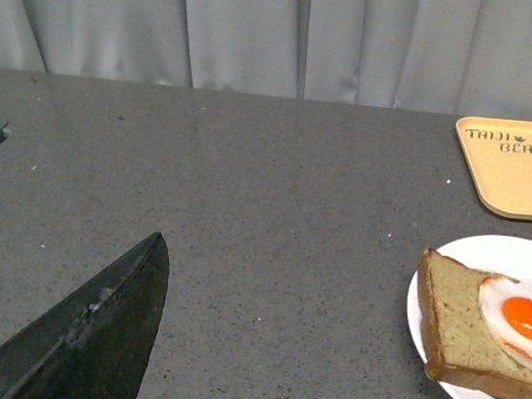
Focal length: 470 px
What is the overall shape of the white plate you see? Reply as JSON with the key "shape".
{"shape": "round"}
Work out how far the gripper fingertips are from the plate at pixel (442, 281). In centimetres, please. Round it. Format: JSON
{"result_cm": 31}
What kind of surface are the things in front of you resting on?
A dark grey, speckled surface.
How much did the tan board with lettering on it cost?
Can't tell from the photo.
